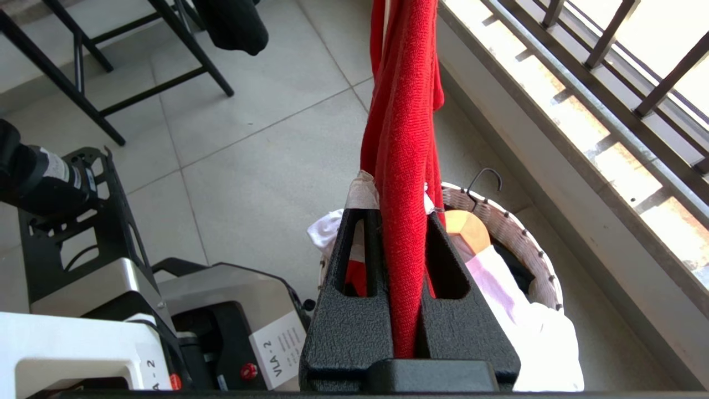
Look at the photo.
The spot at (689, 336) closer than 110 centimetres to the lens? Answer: Yes
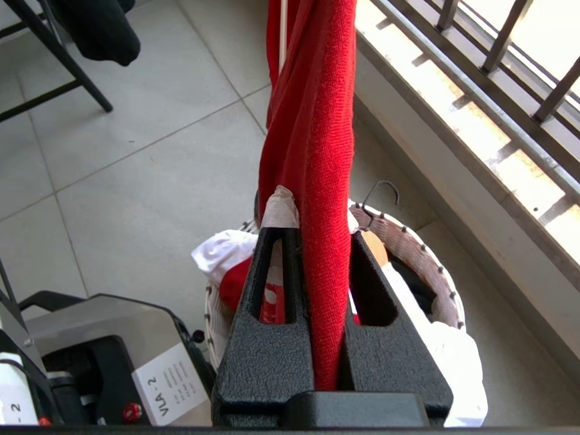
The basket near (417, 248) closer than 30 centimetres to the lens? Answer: No
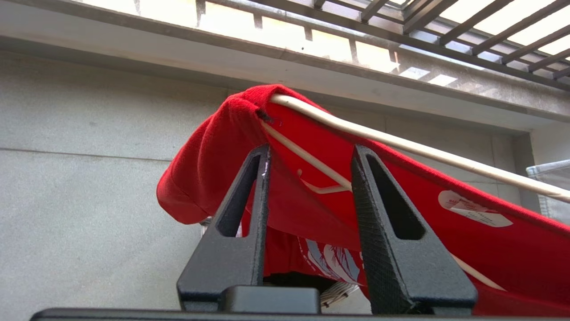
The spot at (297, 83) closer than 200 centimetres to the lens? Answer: Yes
